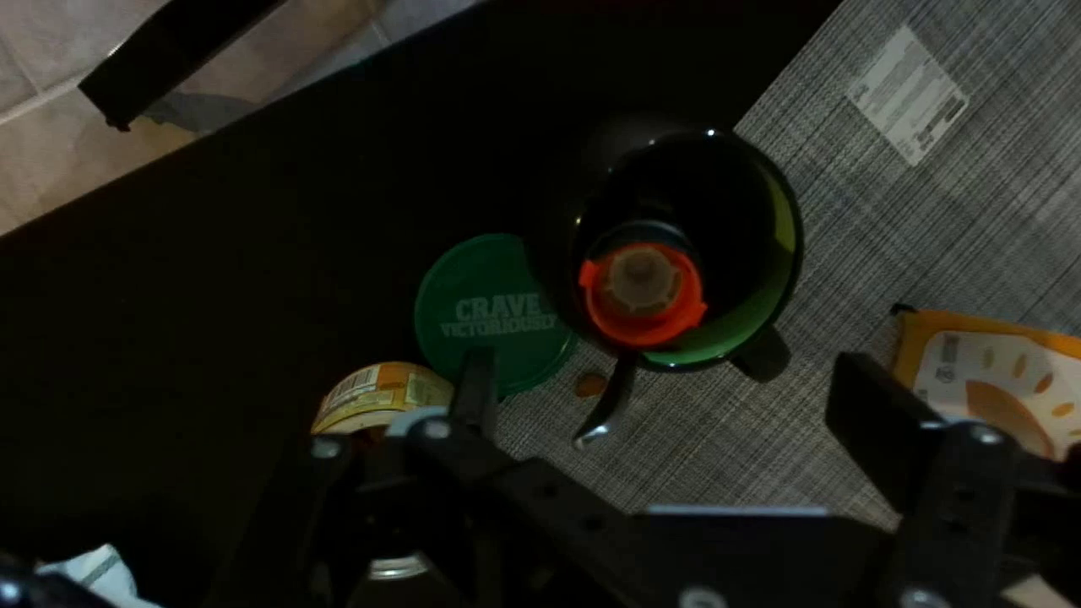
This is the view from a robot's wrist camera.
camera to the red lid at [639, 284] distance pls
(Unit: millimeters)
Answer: about 215 millimeters
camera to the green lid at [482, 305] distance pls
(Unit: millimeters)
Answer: about 334 millimeters
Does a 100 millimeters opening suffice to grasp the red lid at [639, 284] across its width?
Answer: yep
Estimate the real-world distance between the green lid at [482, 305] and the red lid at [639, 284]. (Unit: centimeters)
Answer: about 13.6 centimeters
